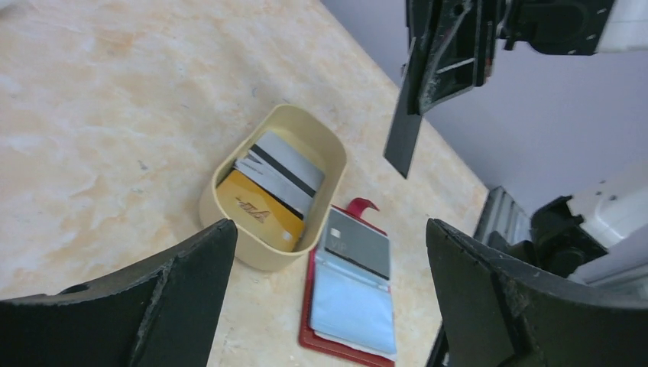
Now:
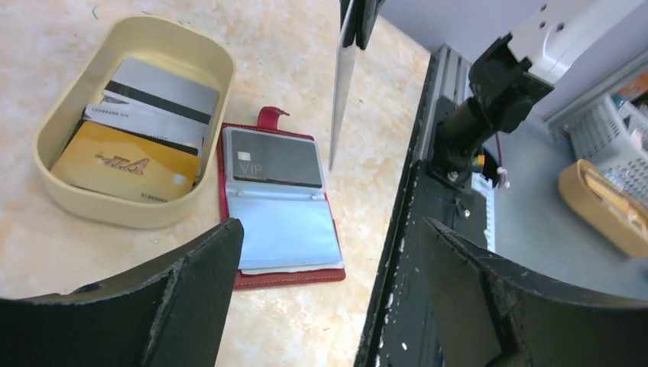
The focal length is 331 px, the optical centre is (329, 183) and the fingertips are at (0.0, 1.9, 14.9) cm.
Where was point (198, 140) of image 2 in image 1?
[304, 208]
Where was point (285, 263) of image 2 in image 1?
[350, 337]
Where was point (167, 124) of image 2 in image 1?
[286, 189]
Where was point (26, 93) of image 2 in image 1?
[199, 137]
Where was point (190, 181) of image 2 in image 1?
[294, 240]
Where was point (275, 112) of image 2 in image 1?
[366, 204]
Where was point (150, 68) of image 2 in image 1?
[281, 142]
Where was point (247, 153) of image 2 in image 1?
[338, 231]
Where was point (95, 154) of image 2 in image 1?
[236, 196]
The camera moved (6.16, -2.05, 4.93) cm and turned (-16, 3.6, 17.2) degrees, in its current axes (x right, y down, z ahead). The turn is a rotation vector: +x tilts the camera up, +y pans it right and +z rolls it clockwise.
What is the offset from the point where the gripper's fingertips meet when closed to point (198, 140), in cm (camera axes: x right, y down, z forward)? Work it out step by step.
Match in image 1: (304, 208)
Lens distortion: small
With the camera's turn undone = (304, 208) rotated by (16, -3.6, -17.2) degrees = (277, 126)
Parallax in x = 277 - 198 = 79 px
Pixels from centre = 277 - 329 = -52 px
Depth = (focal length * move right - pixels from centre * move ahead) / parallax = (331 * 6.16 - (-52) * 4.93) / 79 = (2038.96 - (-256.36)) / 79 = 2295.32 / 79 = 29.1 cm
Right of the camera = (x - centre x) * depth / focal length = (198 - 329) * 29.1 / 331 = -11.5 cm
Down from the camera = (y - centre y) * depth / focal length = (140 - 183) * 29.1 / 331 = -3.8 cm
Offset = (right, down, depth) - fingertips = (-11.5, -3.8, 29.1) - (0.0, 1.9, 14.9) = (-11.5, -5.7, 14.2) cm
If I closed now, would that point be between the fingertips? no
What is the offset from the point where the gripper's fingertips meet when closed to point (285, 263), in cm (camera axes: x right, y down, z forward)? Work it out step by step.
Match in image 1: (350, 337)
Lens distortion: small
With the camera's turn undone = (350, 337) rotated by (16, -3.6, -17.2) degrees = (356, 227)
Parallax in x = 356 - 285 = 71 px
Pixels from centre = 356 - 329 = 27 px
Depth = (focal length * move right - pixels from centre * move ahead) / parallax = (331 * 6.16 - 27 * 4.93) / 71 = (2038.96 - 133.11) / 71 = 1905.85 / 71 = 26.8 cm
Right of the camera = (x - centre x) * depth / focal length = (285 - 329) * 26.8 / 331 = -3.6 cm
Down from the camera = (y - centre y) * depth / focal length = (263 - 183) * 26.8 / 331 = 6.5 cm
Offset = (right, down, depth) - fingertips = (-3.6, 6.5, 26.8) - (0.0, 1.9, 14.9) = (-3.6, 4.6, 11.9) cm
If I closed now, would that point be between the fingertips? no
